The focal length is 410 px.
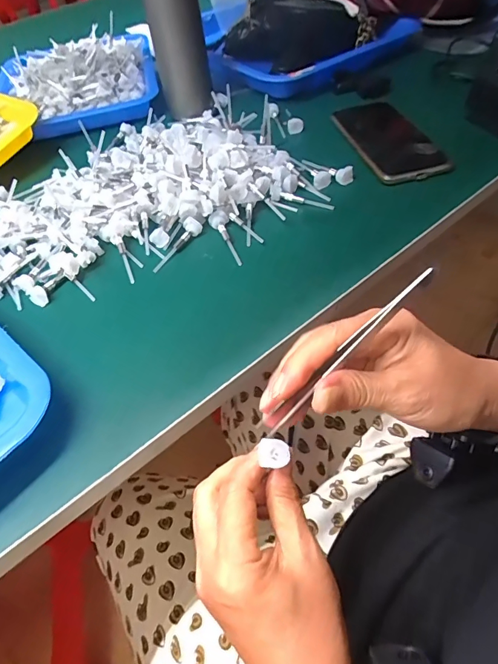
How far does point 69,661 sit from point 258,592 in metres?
0.716

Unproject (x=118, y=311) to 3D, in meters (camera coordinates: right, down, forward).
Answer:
(-0.115, -0.018, 0.355)

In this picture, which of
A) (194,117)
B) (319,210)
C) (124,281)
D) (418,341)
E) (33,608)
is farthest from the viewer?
(33,608)

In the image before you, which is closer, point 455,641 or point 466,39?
point 455,641

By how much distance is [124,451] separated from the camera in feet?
0.970

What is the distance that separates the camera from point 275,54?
2.003 feet

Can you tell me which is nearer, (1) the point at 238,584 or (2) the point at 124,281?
(1) the point at 238,584

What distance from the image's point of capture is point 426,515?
1.092 ft

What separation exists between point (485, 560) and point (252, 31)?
0.688 metres

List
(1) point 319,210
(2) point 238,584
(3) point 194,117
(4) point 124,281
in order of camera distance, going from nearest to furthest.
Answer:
(2) point 238,584 < (4) point 124,281 < (1) point 319,210 < (3) point 194,117

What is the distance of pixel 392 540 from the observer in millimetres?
344

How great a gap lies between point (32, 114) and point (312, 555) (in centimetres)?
57.9

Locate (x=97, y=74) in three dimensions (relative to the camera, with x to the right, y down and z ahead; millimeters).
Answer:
(-221, -376, 577)

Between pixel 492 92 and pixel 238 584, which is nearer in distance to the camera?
pixel 238 584

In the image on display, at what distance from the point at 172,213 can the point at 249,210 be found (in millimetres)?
75

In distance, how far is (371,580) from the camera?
32.6 cm

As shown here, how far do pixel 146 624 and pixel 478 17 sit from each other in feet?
2.857

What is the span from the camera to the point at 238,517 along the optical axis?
8.70 inches

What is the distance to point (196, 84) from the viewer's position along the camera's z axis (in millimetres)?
526

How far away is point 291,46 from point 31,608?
111.3 centimetres

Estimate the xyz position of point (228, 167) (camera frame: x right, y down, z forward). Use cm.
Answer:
(-2.1, -16.6, 40.5)

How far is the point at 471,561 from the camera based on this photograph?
10.79 inches

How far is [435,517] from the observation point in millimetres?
324
